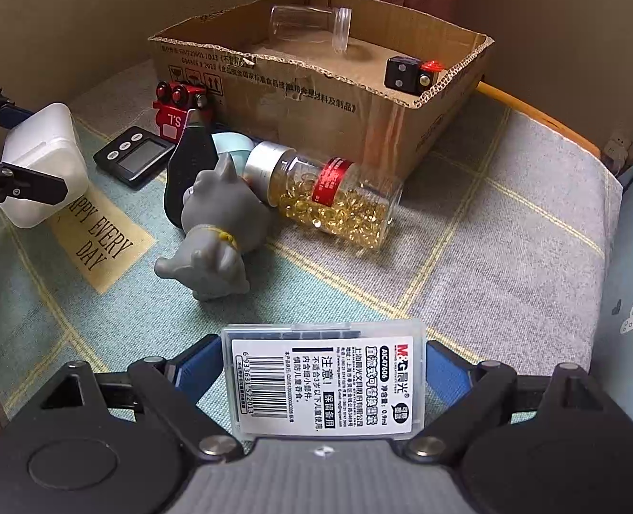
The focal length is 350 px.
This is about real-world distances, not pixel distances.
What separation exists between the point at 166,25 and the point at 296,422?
534mm

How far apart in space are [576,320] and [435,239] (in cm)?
11.9

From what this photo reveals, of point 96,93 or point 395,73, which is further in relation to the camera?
point 96,93

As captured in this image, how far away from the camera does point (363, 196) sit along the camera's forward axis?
7.61 inches

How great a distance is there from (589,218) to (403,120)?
0.708 ft

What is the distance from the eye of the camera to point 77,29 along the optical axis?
298 millimetres

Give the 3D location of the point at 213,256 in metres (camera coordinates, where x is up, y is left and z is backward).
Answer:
(0.000, 0.049, -0.164)

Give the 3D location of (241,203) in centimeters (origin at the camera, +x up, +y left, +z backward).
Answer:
(2.9, 4.1, -19.1)

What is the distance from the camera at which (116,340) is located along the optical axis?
18.1 cm

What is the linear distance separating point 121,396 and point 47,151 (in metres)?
0.175

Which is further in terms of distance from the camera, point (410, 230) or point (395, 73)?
point (395, 73)

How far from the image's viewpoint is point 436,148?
28.9 cm

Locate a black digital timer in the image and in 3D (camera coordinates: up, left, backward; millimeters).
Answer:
[135, 154], at (86, 152, -263)

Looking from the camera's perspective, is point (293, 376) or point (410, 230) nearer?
point (293, 376)

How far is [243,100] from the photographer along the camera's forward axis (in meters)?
0.252

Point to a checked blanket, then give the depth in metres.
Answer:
(502, 238), 0.235 metres

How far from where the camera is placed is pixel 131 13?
0.348m

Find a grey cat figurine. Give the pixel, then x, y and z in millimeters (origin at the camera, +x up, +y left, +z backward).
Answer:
[213, 238], at (9, 51, -171)

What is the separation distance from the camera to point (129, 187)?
25.1 centimetres

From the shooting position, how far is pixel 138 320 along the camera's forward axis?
7.46 inches
